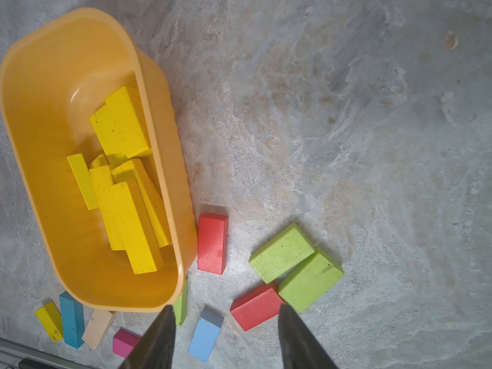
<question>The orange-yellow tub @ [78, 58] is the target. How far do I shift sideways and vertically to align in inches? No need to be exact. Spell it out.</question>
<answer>left six inches and up four inches</answer>
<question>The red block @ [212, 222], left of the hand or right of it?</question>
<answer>left</answer>
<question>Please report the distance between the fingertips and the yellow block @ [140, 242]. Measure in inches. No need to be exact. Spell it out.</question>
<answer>six inches</answer>
